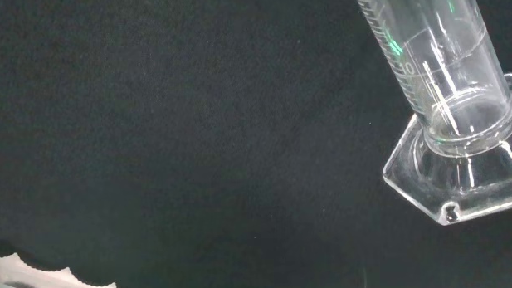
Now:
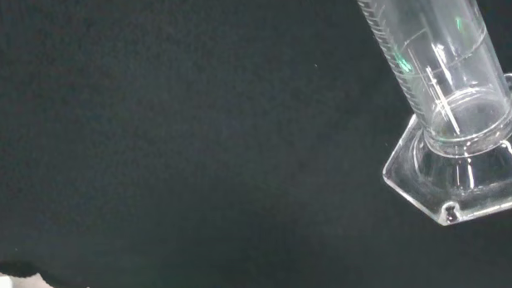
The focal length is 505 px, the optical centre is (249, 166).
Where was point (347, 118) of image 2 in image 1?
[330, 96]
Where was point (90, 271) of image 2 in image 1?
[68, 250]
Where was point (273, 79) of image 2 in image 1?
[255, 55]
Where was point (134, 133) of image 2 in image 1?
[111, 110]
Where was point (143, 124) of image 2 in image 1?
[120, 100]
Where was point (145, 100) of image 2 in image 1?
[123, 76]
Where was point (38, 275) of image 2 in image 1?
[15, 254]
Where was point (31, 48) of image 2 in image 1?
[2, 20]
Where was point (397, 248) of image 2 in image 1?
[380, 228]
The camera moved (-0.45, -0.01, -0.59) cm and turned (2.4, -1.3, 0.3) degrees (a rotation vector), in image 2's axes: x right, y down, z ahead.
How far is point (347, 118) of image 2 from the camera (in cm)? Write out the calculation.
In image 1: (330, 96)
Lens distortion: small
Without the rotation = (330, 96) rotated by (-2.4, 1.3, -0.3) degrees = (341, 117)
Shift in x = 341 - 347 = -6 px, too small to triangulate
Estimated depth: about 33.1 cm
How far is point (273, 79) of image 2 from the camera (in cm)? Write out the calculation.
In image 1: (255, 55)
Lens distortion: small
Without the rotation = (255, 55) rotated by (-2.4, 1.3, -0.3) degrees = (266, 77)
Shift in x = 266 - 273 = -7 px, too small to triangulate
Estimated depth: about 31.2 cm
